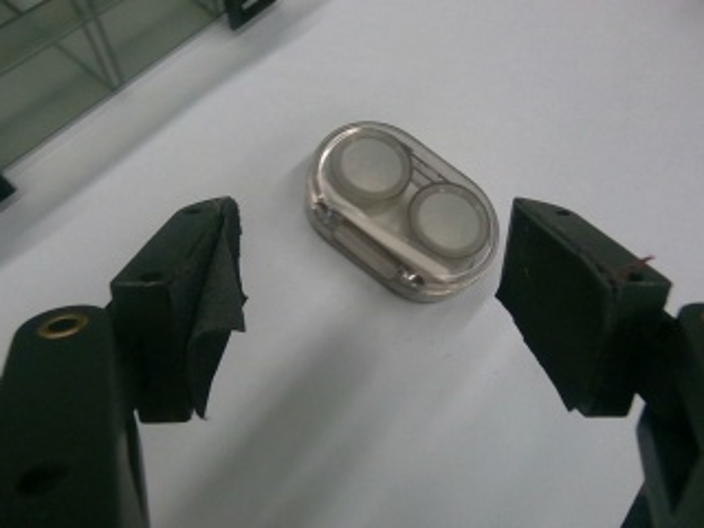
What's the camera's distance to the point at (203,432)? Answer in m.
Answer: about 0.131 metres
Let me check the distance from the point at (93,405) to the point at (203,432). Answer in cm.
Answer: about 7.9 centimetres
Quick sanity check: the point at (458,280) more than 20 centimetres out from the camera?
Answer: no
